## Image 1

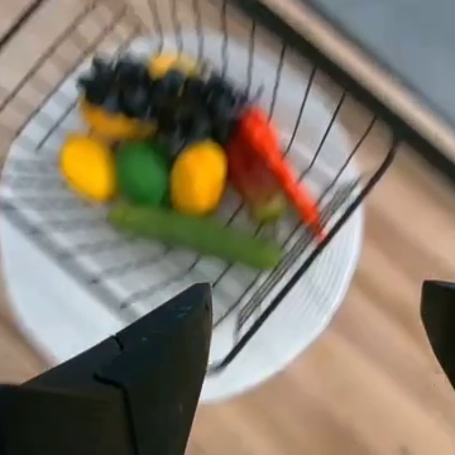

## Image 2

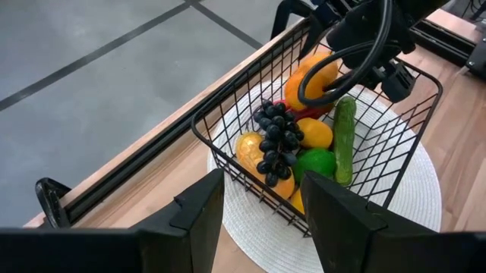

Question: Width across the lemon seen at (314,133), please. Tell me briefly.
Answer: It's about 4.6 centimeters across.

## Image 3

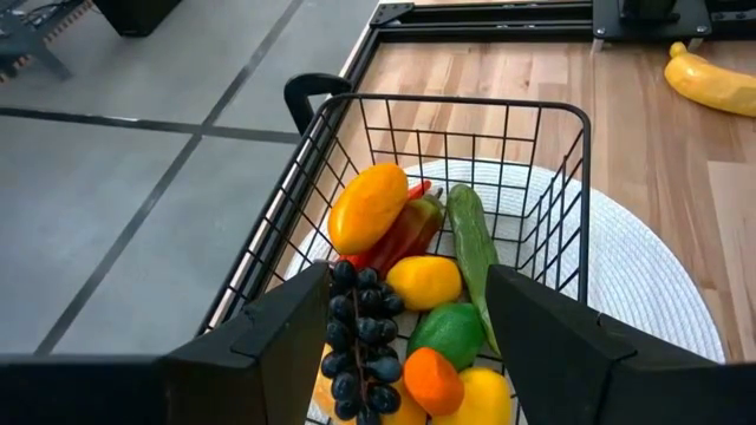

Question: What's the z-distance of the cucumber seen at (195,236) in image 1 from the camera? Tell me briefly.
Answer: Roughly 37.2 centimeters.

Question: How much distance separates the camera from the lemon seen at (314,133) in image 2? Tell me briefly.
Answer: 37.1 centimeters.

